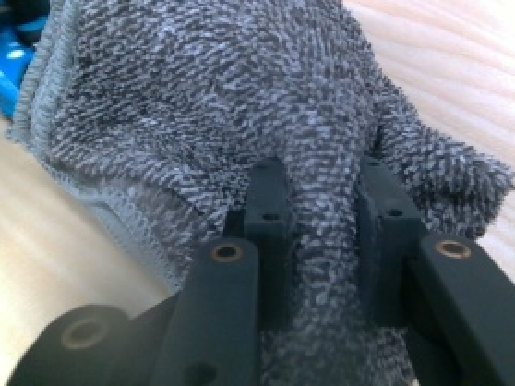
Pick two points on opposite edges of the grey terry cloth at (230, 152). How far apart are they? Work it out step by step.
Real size ≈ 9.6 cm
Endpoints: (140, 245), (357, 23)
Size in pixels = √((357 − 140)² + (245 − 23)²) = 310 px
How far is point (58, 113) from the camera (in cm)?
10.8
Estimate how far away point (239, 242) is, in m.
0.07
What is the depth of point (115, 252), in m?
0.15
